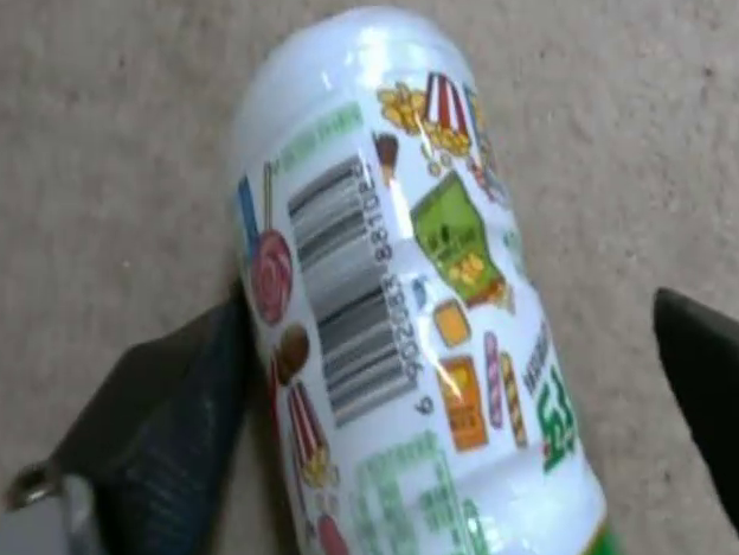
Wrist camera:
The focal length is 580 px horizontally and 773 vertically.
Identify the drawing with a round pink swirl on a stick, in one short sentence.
It is a lollipop.
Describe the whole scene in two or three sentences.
A white bottle with a colorful label lies on a plain, grayish-brown surface. Its label has a barcode, green printing and cartoon drawings of snacks such as popcorn and a lollipop. Dark gripper fingers are visible at the left and right edges of the photo.
Tell me the distance between the surface at <46, 110> and the bottle seen at <418, 381>. Tell me briefly.
The distance is about 9.9 cm.
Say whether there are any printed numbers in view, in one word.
Yes
closest to cam between the surface at <264, 173> and the surface at <58, 214>? Tell me briefly.
Looks like the surface at <264, 173>.
